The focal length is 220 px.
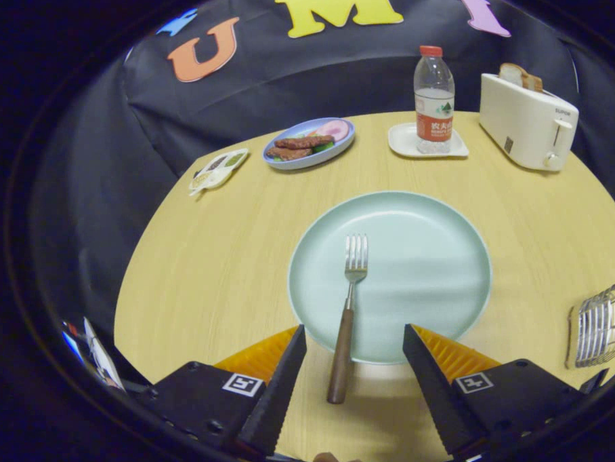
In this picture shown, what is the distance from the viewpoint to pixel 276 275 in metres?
0.273

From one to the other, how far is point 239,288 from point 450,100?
43.7 cm

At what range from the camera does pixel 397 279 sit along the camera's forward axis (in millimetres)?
209

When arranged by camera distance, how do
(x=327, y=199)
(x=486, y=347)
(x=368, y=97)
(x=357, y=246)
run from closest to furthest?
1. (x=486, y=347)
2. (x=357, y=246)
3. (x=327, y=199)
4. (x=368, y=97)

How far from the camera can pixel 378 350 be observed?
0.164 meters

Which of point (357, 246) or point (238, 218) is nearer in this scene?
point (357, 246)

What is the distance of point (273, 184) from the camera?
1.359ft

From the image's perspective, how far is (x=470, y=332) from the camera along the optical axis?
143mm

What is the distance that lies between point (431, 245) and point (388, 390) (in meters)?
0.187

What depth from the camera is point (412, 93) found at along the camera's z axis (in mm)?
478

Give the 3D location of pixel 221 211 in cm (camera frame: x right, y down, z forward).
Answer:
(-17.7, -4.5, 41.9)

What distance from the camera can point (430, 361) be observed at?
0.078 metres

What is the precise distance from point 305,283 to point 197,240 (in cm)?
26.6

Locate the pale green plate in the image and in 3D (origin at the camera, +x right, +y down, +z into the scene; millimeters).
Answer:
(431, 257), at (132, 33, 208)

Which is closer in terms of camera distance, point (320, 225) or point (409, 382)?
point (409, 382)

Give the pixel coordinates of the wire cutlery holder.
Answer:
(607, 320)

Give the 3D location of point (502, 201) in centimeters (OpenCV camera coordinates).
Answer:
(26.8, -5.1, 21.2)

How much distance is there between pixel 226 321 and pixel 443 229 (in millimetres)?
306

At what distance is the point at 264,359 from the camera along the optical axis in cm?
9.6
